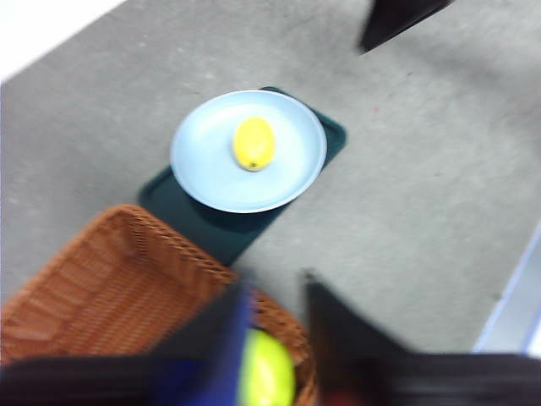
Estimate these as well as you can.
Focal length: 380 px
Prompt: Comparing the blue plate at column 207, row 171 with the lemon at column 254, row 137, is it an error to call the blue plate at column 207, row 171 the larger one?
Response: no

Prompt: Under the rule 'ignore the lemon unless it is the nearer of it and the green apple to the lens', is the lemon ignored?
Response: yes

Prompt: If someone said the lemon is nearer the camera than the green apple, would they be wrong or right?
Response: wrong

